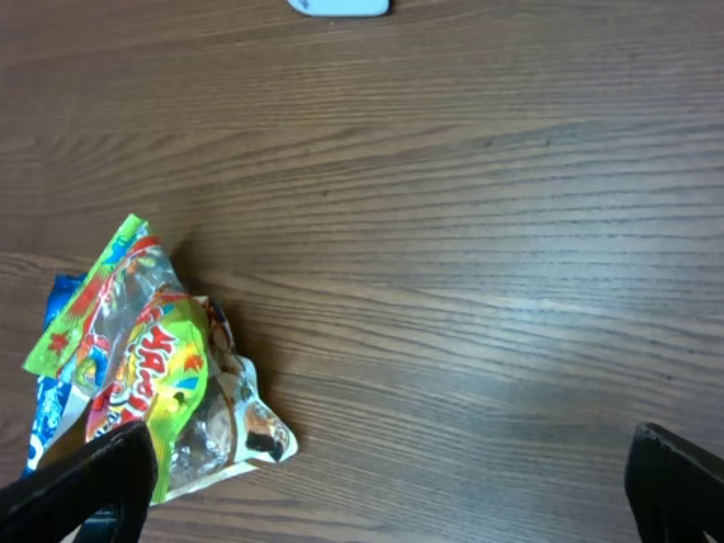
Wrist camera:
Query: What's the camera depth reading for pixel (5,322)? Use inches. Leave out the unit.
Result: 20.1
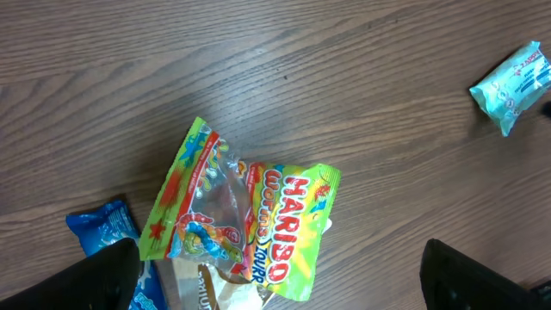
Query: What's the camera depth reading for pixel (82,43)? Use inches. Leave out the unit.
Result: 11.0
